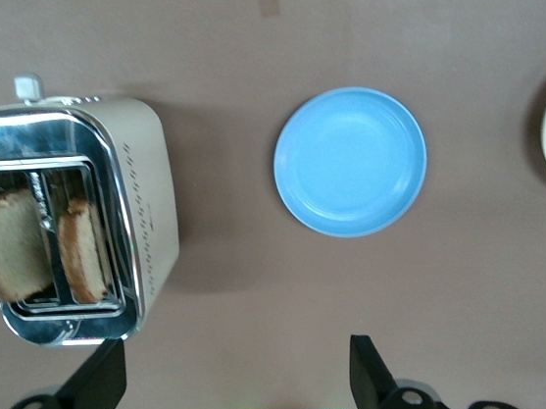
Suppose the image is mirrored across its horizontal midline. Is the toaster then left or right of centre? Left.
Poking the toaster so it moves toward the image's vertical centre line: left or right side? Left.
